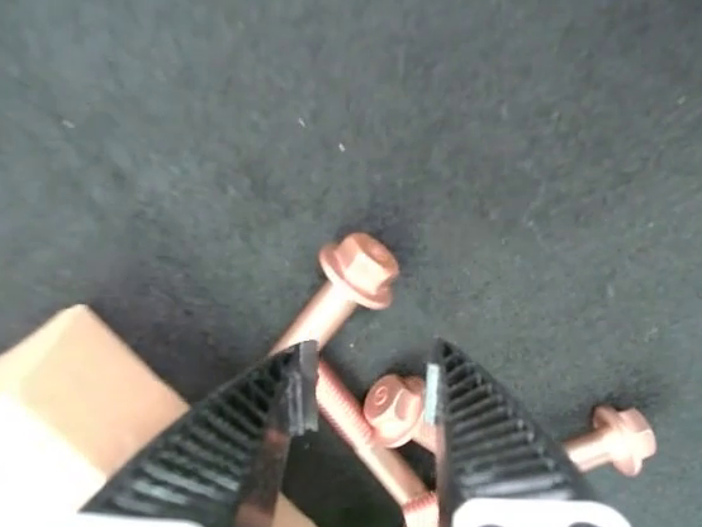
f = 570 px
The depth of the point at <668, 237> is 0.136 m.
The black cloth table located at <534, 108> appears at a camera distance of 0.123 m.
From the camera's viewpoint, the closer of the point at <654, 260> and the point at <672, 9> is the point at <672, 9>.
From where the picture was taken, the point at <665, 432> is about 0.165 m away.
From the lens, the point at <498, 1> is about 0.112 m away.
Measured from the camera, the point at <375, 454> is 0.160 m away.
From where the picture was taken, the point at <255, 237> is about 0.136 m away.
The direct distance between the black cloth table located at <534, 108> and the point at <498, 1> works out to 0.023 m.
